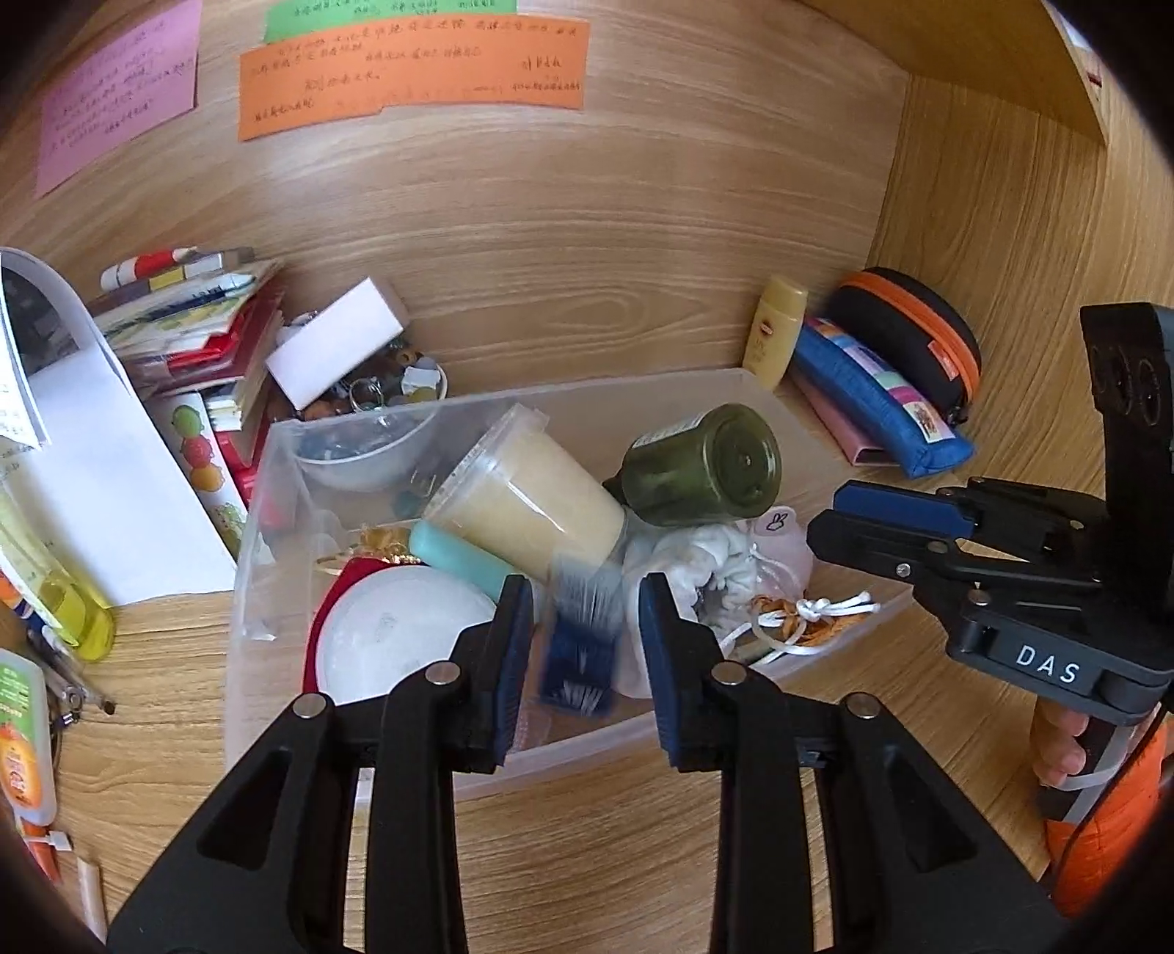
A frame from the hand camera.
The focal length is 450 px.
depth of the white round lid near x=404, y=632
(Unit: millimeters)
117mm.

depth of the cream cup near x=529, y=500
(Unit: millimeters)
163mm.

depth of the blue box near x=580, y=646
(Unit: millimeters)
157mm.

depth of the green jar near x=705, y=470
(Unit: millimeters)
144mm.

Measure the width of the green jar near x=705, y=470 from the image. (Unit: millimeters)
37mm.

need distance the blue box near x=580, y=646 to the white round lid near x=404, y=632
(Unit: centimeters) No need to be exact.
7cm.

